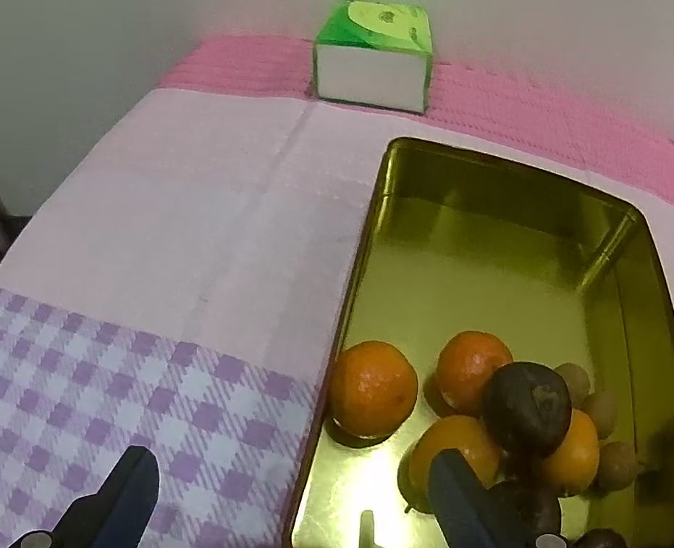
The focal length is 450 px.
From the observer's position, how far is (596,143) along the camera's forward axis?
0.37m

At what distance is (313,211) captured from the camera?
0.28m

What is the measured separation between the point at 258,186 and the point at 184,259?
75 mm

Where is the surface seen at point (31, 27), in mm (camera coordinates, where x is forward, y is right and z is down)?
(468, -429, -389)

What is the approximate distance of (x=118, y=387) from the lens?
0.20 metres

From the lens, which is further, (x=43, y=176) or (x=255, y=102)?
(x=43, y=176)

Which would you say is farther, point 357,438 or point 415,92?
point 415,92

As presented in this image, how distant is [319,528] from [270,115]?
30.7cm

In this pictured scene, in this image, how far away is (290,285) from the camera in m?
0.24

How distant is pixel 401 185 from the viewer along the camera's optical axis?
28.3 cm

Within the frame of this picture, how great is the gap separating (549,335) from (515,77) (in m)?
0.33

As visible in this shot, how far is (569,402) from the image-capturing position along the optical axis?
16.4 cm

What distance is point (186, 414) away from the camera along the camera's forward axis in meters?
0.19

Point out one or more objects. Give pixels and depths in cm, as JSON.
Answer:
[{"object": "gold metal tin", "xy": [464, 234], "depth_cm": 27.3}]

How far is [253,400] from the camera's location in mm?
199

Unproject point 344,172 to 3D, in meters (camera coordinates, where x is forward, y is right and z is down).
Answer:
(0.305, 0.006, -0.071)

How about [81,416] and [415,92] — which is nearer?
[81,416]

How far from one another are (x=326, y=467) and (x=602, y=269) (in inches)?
8.89
